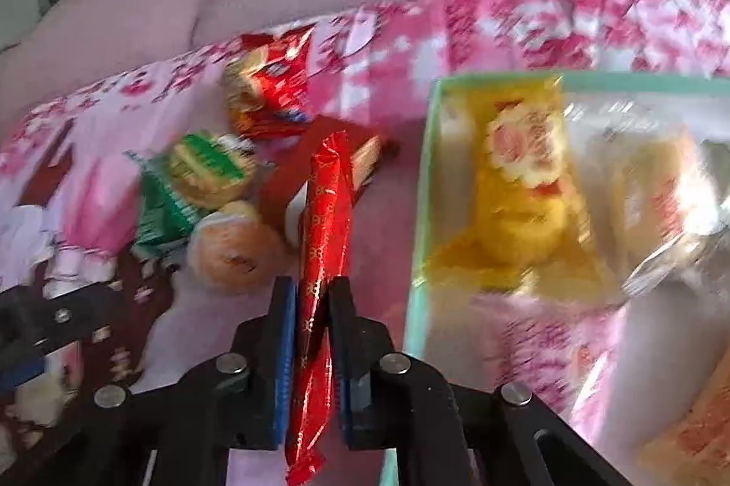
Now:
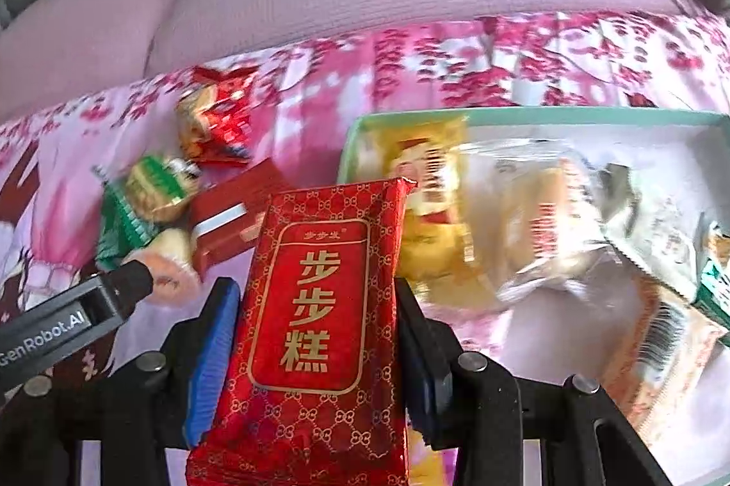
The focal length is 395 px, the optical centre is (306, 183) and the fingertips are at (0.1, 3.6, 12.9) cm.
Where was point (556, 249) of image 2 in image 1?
[682, 231]
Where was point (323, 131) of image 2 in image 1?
[395, 99]
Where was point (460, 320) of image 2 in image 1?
[572, 317]
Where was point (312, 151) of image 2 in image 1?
[383, 120]
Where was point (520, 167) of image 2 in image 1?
[627, 136]
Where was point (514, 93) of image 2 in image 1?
[599, 62]
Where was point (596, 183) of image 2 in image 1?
[706, 158]
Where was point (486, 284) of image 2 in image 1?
[605, 273]
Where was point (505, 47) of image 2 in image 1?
[584, 14]
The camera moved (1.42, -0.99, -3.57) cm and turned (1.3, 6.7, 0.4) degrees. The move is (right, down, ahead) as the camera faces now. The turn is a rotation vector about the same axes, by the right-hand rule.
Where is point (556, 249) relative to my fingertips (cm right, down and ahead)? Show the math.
In image 1: (682, 231)
Lens distortion: too large to triangulate
Estimated depth ≈ 14.2 cm
Right of the camera ≈ 10.7 cm
Down from the camera ≈ 2.8 cm
From the fingertips = (right, down, depth) − fingertips = (10.7, 2.8, 14.2) − (0.1, 3.6, 12.9) = (10.6, -0.8, 1.3) cm
Between the fingers? no
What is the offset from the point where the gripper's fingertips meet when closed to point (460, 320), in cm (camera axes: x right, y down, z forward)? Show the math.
In image 1: (572, 317)
Lens distortion: too large to triangulate
Estimated depth ≈ 15.4 cm
Right of the camera ≈ 6.6 cm
Down from the camera ≈ 5.9 cm
From the fingertips = (right, down, depth) − fingertips = (6.6, 5.9, 15.4) − (0.1, 3.6, 12.9) = (6.5, 2.3, 2.5) cm
Between the fingers? no
